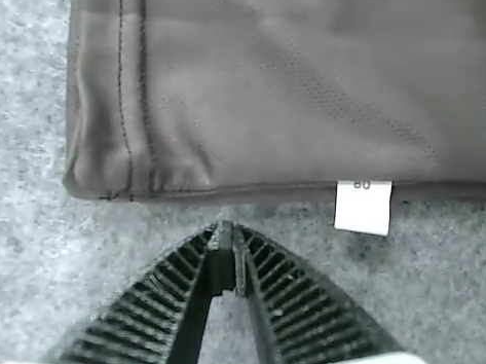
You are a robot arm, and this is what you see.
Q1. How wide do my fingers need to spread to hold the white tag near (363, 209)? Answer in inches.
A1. 0.6in

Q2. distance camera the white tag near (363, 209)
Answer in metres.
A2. 0.125m

